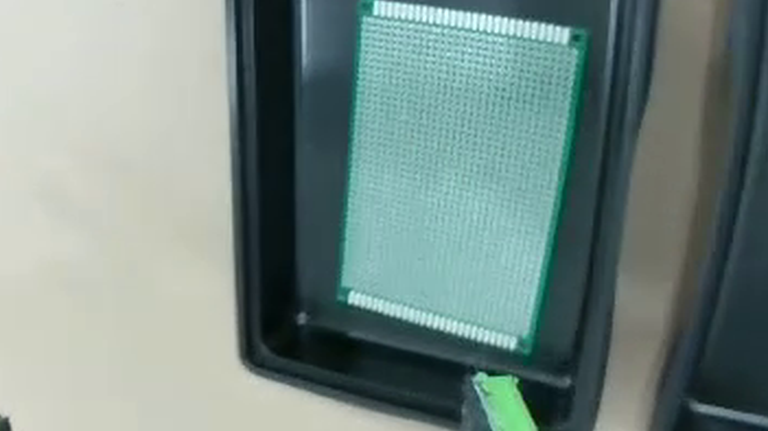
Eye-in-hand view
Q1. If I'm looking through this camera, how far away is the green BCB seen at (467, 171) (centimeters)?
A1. about 27.2cm

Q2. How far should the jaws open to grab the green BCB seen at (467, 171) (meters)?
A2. about 0.079m

